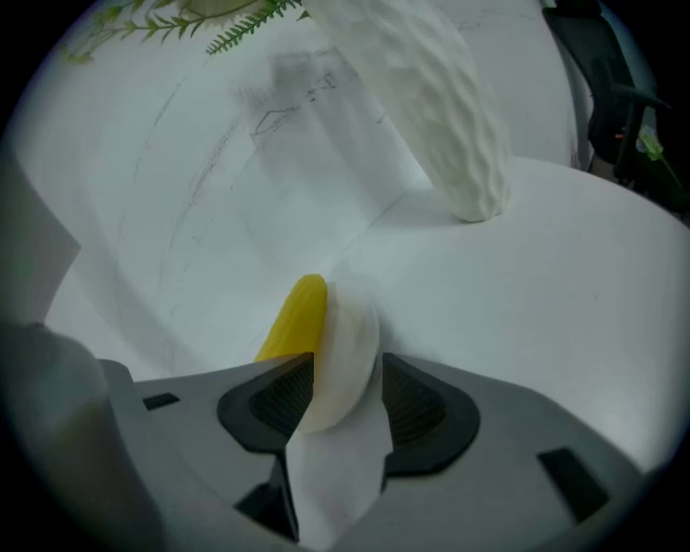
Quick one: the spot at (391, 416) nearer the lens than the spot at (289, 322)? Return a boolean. True
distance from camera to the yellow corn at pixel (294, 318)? The camera's distance to the yellow corn at pixel (294, 318) comes out to 15.5 centimetres.
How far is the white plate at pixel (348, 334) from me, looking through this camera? From where the picture was taken, the white plate at pixel (348, 334) is about 15.0 centimetres away.
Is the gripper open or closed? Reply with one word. Open
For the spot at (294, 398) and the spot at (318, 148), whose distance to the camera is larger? Of the spot at (294, 398) and the spot at (318, 148), the more remote from the camera is the spot at (318, 148).
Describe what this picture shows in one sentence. A gripper with black fingertips reaches over a white surface towards a yellow object and a white, plate-like item, with a textured white vase and some greenery further back.
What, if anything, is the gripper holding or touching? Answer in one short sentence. It doesn't appear to be gripping anything, though a yellow object and a white item are right by its fingertips.
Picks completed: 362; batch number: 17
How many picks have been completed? 362 picks
